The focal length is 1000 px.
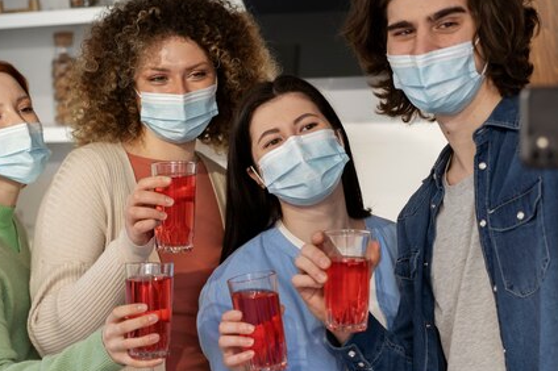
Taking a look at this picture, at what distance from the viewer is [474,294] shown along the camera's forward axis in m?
1.72

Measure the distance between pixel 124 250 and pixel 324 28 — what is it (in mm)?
1390

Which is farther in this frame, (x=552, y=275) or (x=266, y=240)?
(x=266, y=240)

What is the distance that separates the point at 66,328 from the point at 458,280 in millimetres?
821

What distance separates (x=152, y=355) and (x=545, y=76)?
1387 mm

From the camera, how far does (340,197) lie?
2121mm

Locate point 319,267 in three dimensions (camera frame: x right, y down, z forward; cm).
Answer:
(7, 15, 177)

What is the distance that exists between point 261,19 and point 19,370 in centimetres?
159

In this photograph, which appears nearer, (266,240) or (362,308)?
(362,308)

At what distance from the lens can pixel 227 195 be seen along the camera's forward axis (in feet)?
7.17

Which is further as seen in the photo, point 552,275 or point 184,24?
point 184,24

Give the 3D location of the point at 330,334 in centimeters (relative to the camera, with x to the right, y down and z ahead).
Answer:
(10, 29, 191)

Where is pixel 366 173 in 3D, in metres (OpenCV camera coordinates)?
(0.31, -0.04, 3.48)

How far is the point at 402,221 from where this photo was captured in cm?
194

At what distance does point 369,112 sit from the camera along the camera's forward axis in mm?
3444

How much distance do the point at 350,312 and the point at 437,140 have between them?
1.72m

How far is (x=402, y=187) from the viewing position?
3.44 m

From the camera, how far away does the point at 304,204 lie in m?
2.07

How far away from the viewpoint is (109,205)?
2193mm

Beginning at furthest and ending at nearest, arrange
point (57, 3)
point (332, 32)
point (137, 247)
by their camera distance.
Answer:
1. point (57, 3)
2. point (332, 32)
3. point (137, 247)

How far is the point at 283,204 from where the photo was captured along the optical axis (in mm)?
2113

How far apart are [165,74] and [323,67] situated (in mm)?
1139

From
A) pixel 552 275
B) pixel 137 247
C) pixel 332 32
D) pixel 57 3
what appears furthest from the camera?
pixel 57 3
